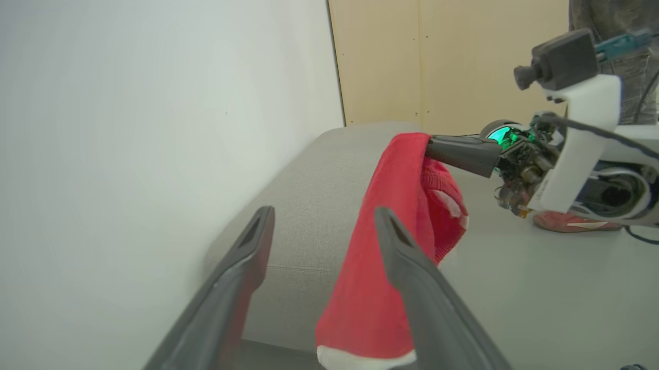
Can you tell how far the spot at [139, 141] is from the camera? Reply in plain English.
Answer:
Along the camera's viewing axis, the spot at [139, 141] is 48.8 centimeters out.
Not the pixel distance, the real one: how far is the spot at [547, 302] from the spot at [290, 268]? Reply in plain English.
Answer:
The spot at [547, 302] and the spot at [290, 268] sit about 70.6 centimeters from each other.
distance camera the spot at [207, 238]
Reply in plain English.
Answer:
From the lens, the spot at [207, 238] is about 64.6 centimeters away.
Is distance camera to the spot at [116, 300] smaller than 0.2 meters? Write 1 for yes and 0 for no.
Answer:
0
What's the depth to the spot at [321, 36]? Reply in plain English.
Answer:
The spot at [321, 36] is at a depth of 140.8 centimeters.
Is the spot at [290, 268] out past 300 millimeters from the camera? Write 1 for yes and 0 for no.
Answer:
1
